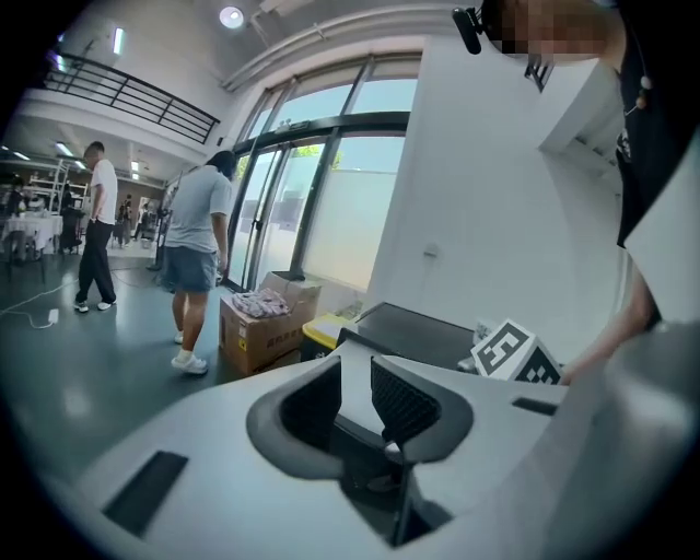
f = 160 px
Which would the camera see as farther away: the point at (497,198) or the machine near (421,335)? point at (497,198)
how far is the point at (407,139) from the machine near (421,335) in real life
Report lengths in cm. 149.0
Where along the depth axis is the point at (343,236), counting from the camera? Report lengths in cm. 167.9
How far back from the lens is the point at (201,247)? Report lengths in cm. 86.3
